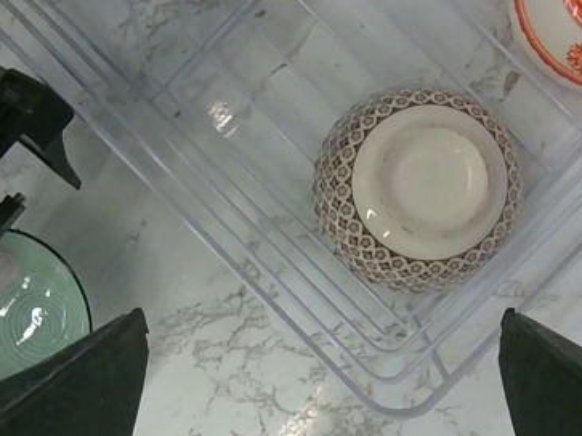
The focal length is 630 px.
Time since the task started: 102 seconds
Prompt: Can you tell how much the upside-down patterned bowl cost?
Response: No, I can't tell.

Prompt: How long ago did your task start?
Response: 102 seconds ago

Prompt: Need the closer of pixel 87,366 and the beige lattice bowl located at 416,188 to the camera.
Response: Of pixel 87,366 and the beige lattice bowl located at 416,188, the one in front from the camera's view is pixel 87,366.

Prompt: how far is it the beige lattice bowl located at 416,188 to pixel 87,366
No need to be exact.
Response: The estimated distance from pixel 87,366 to the beige lattice bowl located at 416,188 is 20cm.

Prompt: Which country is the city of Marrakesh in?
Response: Morocco

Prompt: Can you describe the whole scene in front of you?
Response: I'm looking down at a pale marbled surface with a clear rack or tray on it. An upside-down bowl with a brown lattice pattern rests in the rack, and a whitish dish with orange-red decoration is partly visible at the upper right. A pale green dish with a dark rim sits at the left edge, near some black parts.

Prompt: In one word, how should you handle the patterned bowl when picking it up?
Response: Gently

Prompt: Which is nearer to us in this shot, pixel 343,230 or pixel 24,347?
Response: When pixel 343,230 and pixel 24,347 are compared by distance to the camera, the closer is pixel 343,230.

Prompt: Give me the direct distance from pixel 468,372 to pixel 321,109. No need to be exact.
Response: Going straight from pixel 468,372 to pixel 321,109 covers 18cm.

